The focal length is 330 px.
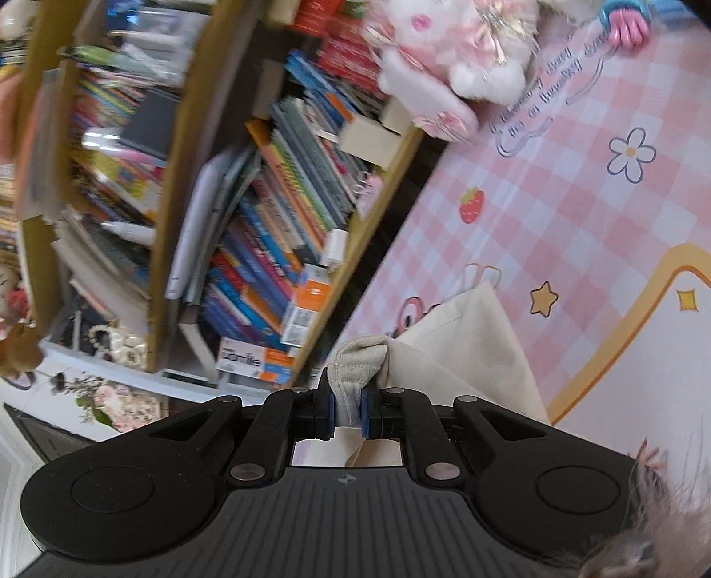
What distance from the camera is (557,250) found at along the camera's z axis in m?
0.20

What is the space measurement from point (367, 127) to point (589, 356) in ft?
1.19

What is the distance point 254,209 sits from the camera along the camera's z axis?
1.610 feet

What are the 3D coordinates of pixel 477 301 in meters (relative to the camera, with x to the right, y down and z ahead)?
(0.111, 0.004, 0.260)

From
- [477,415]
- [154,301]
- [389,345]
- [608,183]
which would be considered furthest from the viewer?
[154,301]

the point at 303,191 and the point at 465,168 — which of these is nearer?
the point at 465,168

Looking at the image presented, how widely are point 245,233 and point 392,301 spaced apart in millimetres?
259

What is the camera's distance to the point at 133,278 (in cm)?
47.1

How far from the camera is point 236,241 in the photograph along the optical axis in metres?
0.52

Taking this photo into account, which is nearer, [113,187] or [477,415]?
[477,415]

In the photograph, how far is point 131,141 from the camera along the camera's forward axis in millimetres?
321

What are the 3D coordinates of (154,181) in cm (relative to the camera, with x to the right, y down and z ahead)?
(-29.3, -17.8, 43.2)

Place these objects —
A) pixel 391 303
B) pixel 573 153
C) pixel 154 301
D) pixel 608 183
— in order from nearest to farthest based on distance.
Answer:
pixel 608 183
pixel 573 153
pixel 391 303
pixel 154 301

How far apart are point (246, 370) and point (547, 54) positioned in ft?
2.19

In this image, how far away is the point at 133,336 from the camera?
0.54m

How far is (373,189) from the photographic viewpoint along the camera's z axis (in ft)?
1.49

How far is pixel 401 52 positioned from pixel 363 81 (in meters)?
0.13

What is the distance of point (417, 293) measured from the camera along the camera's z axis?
0.37m

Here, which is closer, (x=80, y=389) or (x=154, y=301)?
(x=154, y=301)

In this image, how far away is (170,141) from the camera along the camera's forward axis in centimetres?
33.6

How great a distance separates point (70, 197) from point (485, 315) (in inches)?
24.66

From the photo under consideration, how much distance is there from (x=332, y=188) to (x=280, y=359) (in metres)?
0.34

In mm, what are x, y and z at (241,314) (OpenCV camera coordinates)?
(-194, 34, 616)
